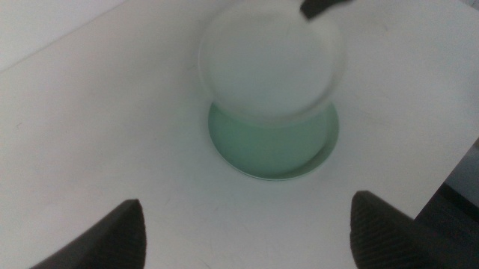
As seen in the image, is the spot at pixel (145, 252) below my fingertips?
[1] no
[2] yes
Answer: 2
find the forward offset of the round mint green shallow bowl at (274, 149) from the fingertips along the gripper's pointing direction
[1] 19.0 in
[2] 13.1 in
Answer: 2
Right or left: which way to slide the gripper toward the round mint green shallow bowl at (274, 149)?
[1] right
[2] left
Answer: 1
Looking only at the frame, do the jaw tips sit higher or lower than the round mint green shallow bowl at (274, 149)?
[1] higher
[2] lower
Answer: 2
